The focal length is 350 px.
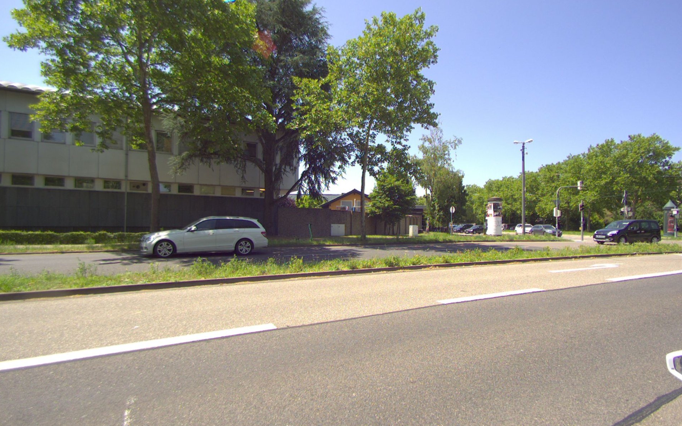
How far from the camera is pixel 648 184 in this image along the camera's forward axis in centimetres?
5577

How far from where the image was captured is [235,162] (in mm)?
26968

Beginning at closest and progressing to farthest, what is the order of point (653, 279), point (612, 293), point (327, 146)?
point (612, 293) → point (653, 279) → point (327, 146)

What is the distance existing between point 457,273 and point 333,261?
3.29 meters

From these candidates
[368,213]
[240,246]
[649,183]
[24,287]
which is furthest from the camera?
[649,183]

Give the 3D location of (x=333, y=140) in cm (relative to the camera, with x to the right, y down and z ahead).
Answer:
(-49, -449, 2270)

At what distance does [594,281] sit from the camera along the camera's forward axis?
27.4 feet

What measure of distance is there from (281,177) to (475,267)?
20.8 meters

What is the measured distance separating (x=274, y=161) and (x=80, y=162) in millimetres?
12751

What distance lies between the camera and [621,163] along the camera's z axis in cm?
5682

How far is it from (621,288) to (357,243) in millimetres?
12940

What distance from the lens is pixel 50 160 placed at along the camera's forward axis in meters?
21.6

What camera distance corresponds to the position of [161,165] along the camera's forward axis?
964 inches

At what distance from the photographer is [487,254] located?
12488 mm

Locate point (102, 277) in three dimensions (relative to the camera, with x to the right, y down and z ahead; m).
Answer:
(-4.89, 1.27, 7.22)

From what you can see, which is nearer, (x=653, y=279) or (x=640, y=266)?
(x=653, y=279)

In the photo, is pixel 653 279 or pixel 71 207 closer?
pixel 653 279

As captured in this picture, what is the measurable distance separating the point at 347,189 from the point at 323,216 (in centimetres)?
3344

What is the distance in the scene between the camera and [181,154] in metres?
22.1

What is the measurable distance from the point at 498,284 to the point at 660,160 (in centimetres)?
6861

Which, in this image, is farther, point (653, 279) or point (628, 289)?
point (653, 279)

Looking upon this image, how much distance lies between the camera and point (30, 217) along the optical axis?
21.4 metres

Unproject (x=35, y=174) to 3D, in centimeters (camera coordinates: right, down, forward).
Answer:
(-1869, -226, 2164)
